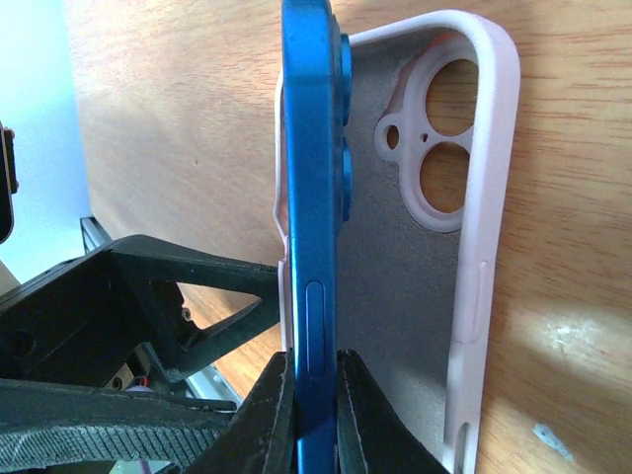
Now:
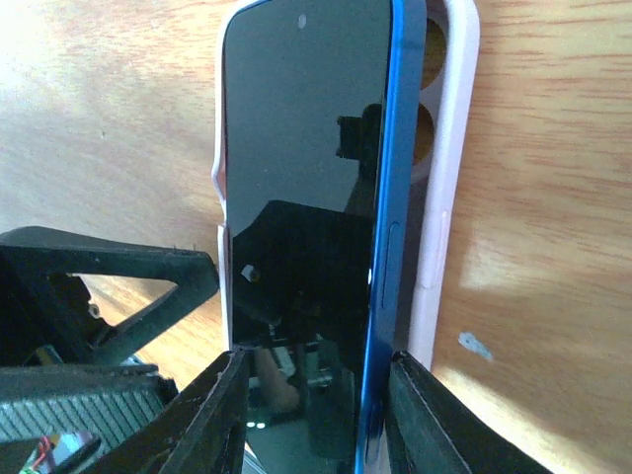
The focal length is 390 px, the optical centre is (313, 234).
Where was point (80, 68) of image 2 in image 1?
[180, 102]
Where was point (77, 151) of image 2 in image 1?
[175, 175]
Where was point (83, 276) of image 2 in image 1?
[179, 284]
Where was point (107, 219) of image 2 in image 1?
[196, 239]
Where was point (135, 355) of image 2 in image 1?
[214, 366]
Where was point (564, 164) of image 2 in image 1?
out of view
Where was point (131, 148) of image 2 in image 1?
[218, 178]
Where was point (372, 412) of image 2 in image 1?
moved
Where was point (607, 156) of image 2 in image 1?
out of view
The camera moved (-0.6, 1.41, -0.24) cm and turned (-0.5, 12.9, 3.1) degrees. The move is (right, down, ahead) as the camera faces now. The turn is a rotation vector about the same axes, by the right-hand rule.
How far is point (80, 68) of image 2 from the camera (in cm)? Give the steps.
Same point in image 1: (180, 102)
Lens distortion: small
Corrected for the turn = (180, 102) rotated by (0.5, -12.9, -3.1) degrees = (63, 94)
Parallax in y = 94 - 68 = 26 px
Pixels from centre = 94 - 234 = -140 px
Depth = (focal length * move down - pixels from centre * move ahead) / parallax = (390 * 1.41 - (-140) * (-0.24)) / 26 = (549.9 - 33.6) / 26 = 516.3 / 26 = 19.9 cm
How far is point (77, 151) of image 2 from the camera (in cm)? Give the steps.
Same point in image 1: (175, 175)
Lens distortion: small
Corrected for the turn = (175, 175) rotated by (0.5, -12.9, -3.1) degrees = (62, 175)
Parallax in y = 175 - 151 = 24 px
Pixels from centre = 175 - 234 = -59 px
Depth = (focal length * move down - pixels from centre * move ahead) / parallax = (390 * 1.41 - (-59) * (-0.24)) / 24 = (549.9 - 14.16) / 24 = 535.74 / 24 = 22.3 cm
